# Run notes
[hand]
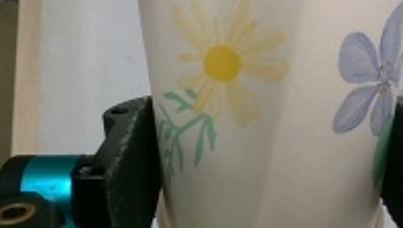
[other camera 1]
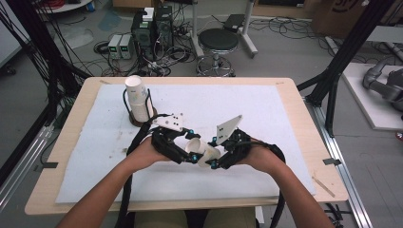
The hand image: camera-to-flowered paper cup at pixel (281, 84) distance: 3.2 inches
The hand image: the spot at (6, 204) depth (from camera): 3.0 inches
